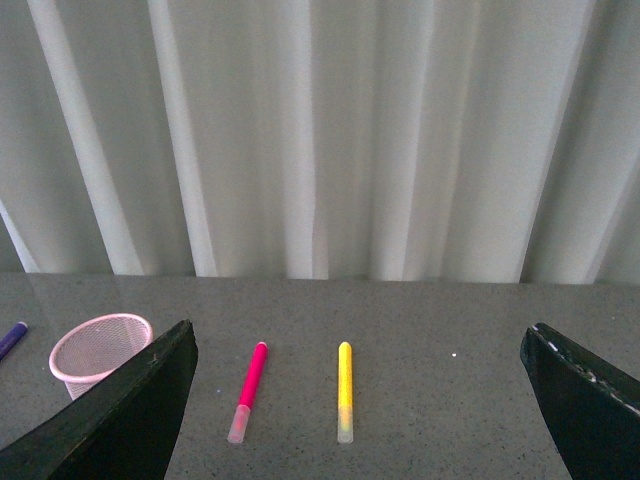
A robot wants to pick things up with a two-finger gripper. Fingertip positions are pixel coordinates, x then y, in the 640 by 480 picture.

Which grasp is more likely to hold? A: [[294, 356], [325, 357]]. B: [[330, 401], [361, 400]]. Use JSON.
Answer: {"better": "B", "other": "misses"}

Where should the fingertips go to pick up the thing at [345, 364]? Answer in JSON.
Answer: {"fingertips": [[329, 382], [360, 383]]}

